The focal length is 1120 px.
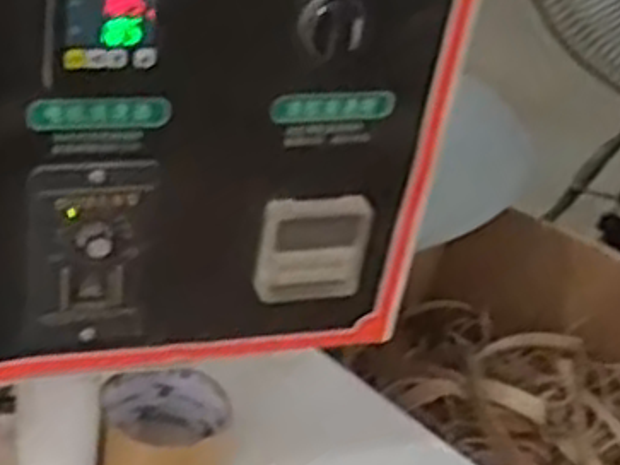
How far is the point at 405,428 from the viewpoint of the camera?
2.439 feet

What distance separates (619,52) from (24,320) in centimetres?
88.1

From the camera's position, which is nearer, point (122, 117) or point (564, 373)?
point (122, 117)

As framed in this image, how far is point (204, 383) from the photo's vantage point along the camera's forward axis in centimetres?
69.7

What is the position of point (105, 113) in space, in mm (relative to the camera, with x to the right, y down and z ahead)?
(-88, -51, 481)

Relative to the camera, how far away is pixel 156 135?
496 mm

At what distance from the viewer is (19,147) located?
1.559 ft

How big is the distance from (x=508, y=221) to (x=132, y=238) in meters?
0.67

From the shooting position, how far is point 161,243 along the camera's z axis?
52.8 cm

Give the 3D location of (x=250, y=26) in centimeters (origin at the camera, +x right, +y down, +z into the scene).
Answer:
(-2.6, -8.6, 48.2)

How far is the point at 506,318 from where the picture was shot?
1194 mm

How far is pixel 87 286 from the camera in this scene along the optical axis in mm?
526

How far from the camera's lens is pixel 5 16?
0.44m

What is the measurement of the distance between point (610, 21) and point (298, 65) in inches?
31.76

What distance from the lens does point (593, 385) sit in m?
1.11

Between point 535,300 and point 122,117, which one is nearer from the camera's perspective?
point 122,117

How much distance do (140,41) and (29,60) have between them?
4.6 centimetres

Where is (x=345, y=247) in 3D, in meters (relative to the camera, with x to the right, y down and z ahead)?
(0.017, 0.007, 0.556)

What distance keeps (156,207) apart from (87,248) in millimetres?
37

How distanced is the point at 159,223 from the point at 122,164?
0.04 m
